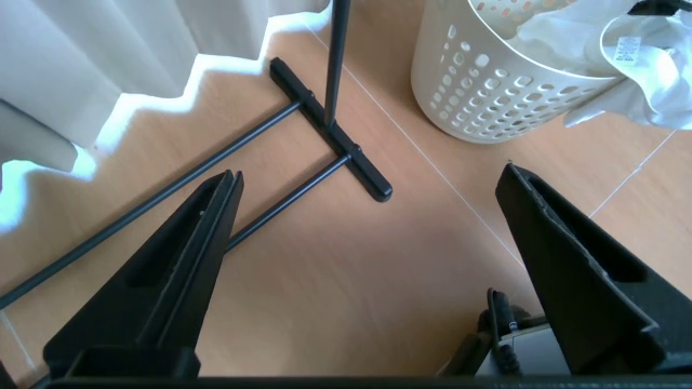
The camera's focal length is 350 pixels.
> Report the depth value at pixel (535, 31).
Its depth is about 61.0 centimetres.
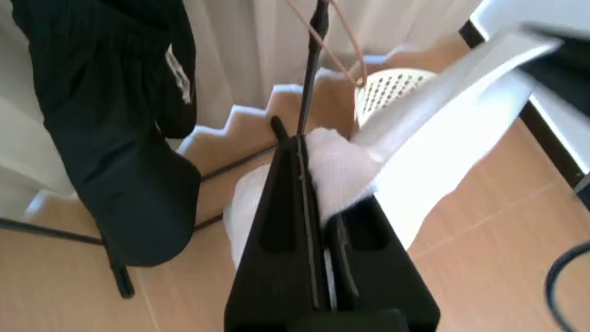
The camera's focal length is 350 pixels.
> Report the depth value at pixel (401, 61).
Its depth is about 158.5 centimetres.
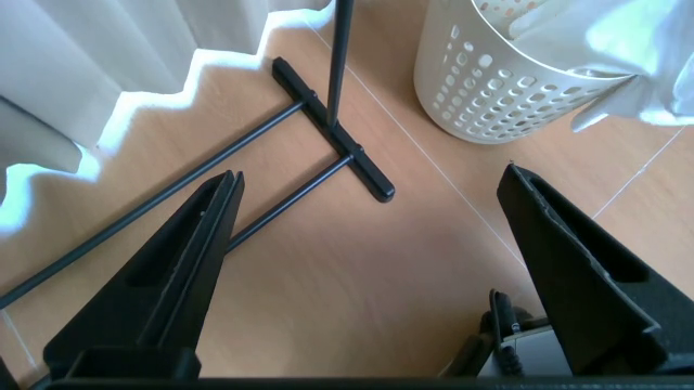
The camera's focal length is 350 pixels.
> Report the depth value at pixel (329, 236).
Its depth is about 73.4 centimetres.
